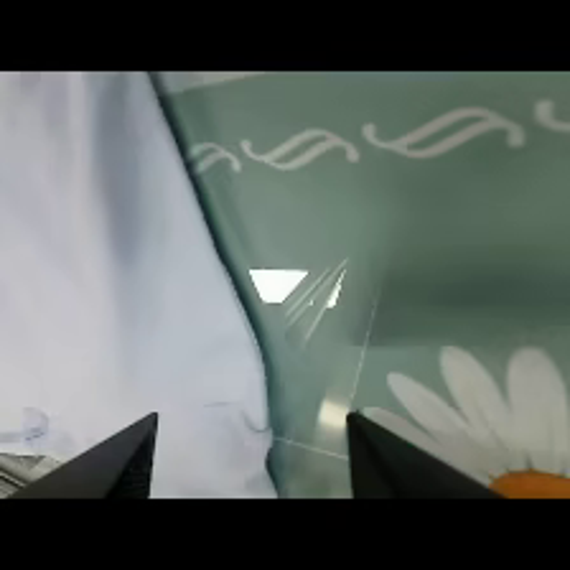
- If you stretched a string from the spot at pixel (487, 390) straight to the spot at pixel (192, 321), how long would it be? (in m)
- roughly 0.115 m
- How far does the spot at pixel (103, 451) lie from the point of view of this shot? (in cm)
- 15.7 cm, roughly.
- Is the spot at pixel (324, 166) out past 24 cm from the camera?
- Nope
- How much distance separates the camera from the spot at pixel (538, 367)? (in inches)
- Its depth is about 6.2 in.
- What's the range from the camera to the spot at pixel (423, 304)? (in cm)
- Estimated at 16.6 cm.
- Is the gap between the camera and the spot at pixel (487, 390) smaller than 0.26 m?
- Yep
